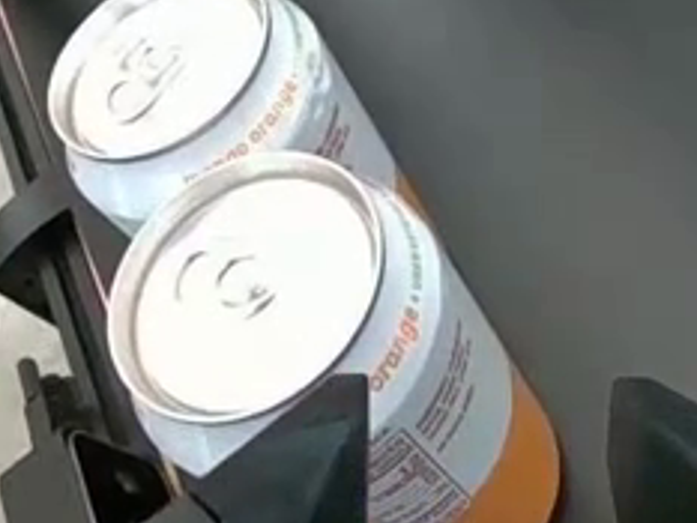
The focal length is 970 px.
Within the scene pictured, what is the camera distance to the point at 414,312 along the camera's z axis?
172 millimetres

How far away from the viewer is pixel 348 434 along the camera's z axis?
0.088 meters

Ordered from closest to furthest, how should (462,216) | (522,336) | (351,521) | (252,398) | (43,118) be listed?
1. (351,521)
2. (252,398)
3. (522,336)
4. (462,216)
5. (43,118)

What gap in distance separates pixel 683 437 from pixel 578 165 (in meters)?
0.233

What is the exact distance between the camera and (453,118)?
340mm

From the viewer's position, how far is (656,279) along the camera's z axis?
0.279 m

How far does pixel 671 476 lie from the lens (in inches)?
3.34

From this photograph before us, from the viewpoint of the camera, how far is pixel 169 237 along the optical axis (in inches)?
7.59

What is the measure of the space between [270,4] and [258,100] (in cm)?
2.7

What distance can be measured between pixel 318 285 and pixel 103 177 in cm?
6.7

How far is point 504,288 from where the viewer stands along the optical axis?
299mm

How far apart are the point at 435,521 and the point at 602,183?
139 millimetres

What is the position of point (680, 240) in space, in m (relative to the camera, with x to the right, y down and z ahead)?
(0.098, -0.006, 0.282)

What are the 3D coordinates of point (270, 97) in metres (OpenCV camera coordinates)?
(-0.016, -0.035, 0.208)

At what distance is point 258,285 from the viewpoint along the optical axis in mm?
178

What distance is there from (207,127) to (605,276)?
13.9 cm

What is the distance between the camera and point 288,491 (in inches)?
2.97

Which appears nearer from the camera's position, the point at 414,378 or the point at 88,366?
the point at 414,378

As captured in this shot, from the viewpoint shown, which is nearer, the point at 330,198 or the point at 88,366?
the point at 330,198

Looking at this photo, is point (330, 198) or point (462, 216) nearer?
point (330, 198)

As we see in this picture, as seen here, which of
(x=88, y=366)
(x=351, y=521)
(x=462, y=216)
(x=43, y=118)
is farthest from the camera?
(x=43, y=118)

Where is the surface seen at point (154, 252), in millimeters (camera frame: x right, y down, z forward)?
(-38, -2, 192)

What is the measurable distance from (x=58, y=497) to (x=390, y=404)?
13.6 cm
